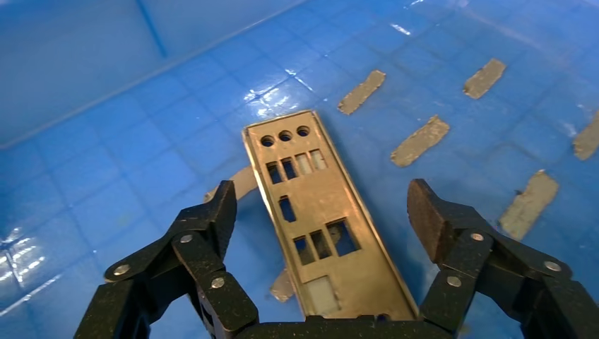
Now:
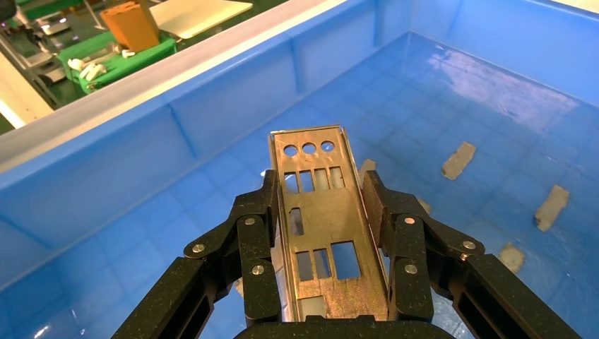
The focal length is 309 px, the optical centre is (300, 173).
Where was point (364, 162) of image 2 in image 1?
[370, 75]
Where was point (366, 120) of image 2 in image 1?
[375, 29]
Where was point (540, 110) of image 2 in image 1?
[585, 29]
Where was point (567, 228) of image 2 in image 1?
out of view
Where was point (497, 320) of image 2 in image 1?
on the gripper
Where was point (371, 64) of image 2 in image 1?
out of view
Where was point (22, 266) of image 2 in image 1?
out of view
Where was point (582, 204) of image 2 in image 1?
out of view
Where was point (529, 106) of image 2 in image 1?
[572, 25]
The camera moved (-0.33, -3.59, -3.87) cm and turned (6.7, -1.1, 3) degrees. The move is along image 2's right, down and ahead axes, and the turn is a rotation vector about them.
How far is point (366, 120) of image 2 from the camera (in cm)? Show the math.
In image 1: (375, 29)
Lens distortion: small
Without the rotation = (375, 29) rotated by (-6.7, 1.1, -3) degrees = (371, 67)
Disparity in y = 67 - 120 = -53 px
Pixels from centre = 67 - 173 = -106 px
Depth = (focal length * move down - pixels from centre * move ahead) / disparity = (309 * (-3.59) - (-106) * (-3.87)) / (-53) = (-1109.31 - 410.22) / (-53) = -1519.53 / (-53) = 28.7 cm
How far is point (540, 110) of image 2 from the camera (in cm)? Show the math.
In image 1: (585, 29)
Lens distortion: small
Without the rotation = (585, 29) rotated by (-6.7, 1.1, -3) degrees = (575, 55)
Disparity in y = 55 - 110 = -55 px
Pixels from centre = 55 - 173 = -118 px
Depth = (focal length * move down - pixels from centre * move ahead) / disparity = (309 * (-3.59) - (-118) * (-3.87)) / (-55) = (-1109.31 - 456.66) / (-55) = -1565.97 / (-55) = 28.5 cm
